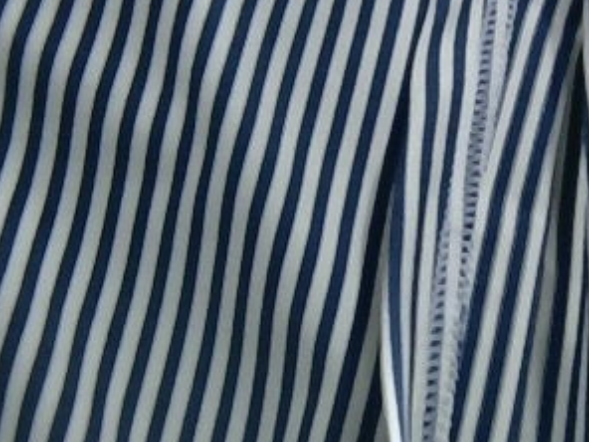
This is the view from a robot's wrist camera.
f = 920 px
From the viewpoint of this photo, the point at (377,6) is 20.4 cm away.
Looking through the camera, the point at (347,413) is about 17.8 cm away.
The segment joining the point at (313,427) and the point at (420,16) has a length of 9.1 cm.
